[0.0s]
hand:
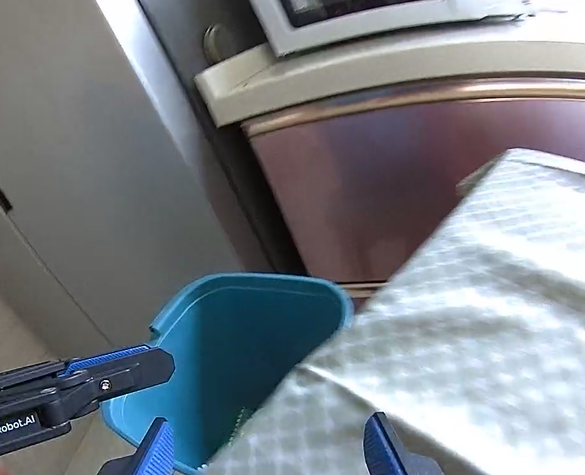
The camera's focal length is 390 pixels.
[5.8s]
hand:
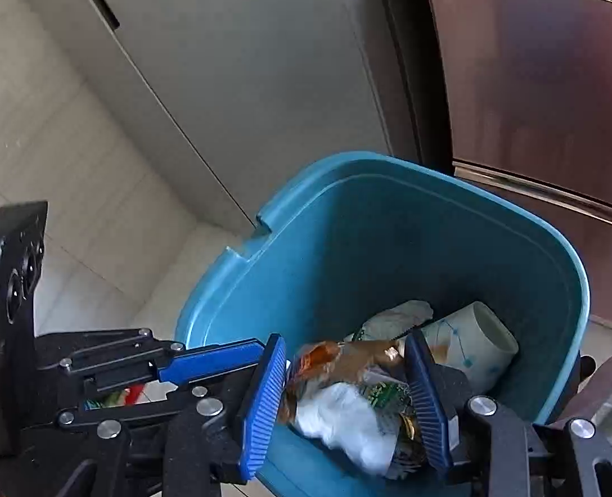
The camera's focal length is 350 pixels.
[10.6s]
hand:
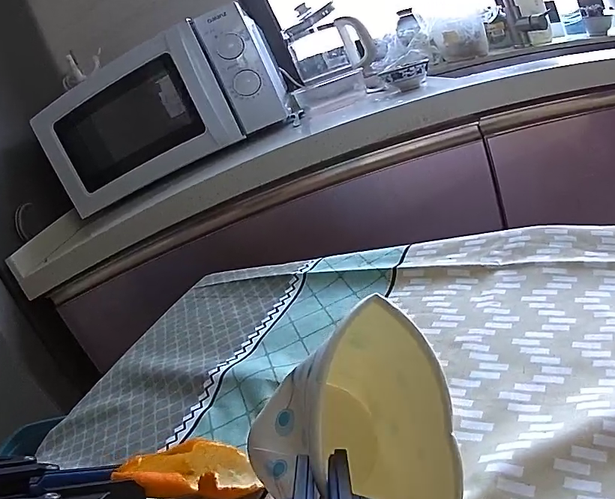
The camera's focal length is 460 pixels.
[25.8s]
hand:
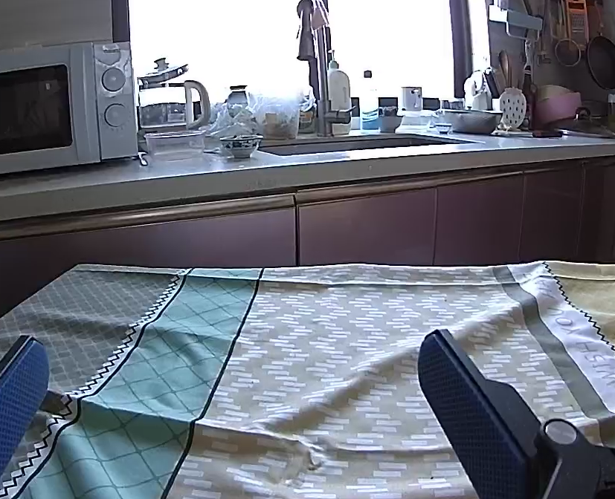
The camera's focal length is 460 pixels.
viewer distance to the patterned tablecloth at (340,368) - 14 inches.
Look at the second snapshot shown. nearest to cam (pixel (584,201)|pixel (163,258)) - Pixel (584,201).
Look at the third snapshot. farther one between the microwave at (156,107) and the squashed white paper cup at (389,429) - The microwave.
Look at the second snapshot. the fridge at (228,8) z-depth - 14 inches.
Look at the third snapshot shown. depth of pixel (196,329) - 16 inches.
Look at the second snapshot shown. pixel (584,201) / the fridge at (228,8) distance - 22 inches.
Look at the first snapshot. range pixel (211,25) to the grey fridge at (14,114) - 14 inches.
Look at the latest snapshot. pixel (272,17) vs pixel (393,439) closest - Pixel (393,439).
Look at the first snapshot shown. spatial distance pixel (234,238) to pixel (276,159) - 5 inches.
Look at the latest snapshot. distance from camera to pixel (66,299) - 18 inches.
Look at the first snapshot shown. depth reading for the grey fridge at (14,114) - 20 inches.
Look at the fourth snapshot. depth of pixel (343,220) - 35 inches.
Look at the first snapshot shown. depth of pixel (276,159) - 22 inches.
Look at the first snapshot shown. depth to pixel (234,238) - 23 inches.
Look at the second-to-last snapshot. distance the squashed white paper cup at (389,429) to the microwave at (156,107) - 30 inches.
